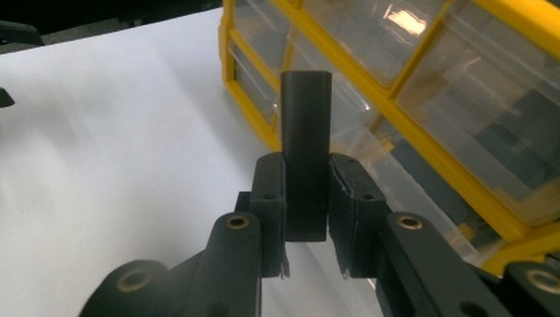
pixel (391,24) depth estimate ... 19.2 cm
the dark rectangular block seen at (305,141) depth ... 9.6 cm
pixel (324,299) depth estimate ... 33.1 cm
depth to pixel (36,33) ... 33.2 cm
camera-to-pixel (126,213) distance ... 35.5 cm
